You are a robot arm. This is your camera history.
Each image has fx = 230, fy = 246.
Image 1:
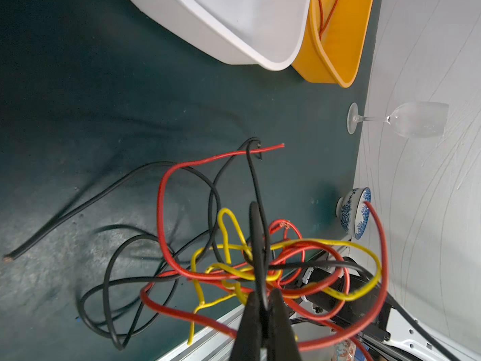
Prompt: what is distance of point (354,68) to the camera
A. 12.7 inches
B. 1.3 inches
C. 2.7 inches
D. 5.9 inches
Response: A

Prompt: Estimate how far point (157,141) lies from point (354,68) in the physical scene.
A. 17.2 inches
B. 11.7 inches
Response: B

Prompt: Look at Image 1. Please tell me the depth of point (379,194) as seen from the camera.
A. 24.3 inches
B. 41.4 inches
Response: A

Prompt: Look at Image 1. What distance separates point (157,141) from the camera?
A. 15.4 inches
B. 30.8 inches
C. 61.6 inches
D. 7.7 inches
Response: D

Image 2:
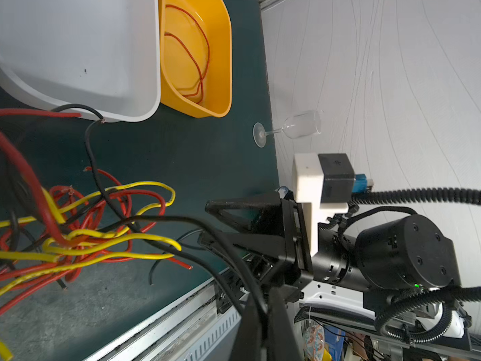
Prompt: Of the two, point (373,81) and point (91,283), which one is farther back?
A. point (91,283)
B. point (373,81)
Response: B

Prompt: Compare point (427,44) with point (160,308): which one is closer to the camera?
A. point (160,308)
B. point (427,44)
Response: A

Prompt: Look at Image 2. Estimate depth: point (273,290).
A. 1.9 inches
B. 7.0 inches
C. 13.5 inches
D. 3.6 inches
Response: D

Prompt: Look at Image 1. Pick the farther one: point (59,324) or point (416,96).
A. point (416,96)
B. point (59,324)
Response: A

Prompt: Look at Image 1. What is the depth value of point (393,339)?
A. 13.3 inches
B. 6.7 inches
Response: A

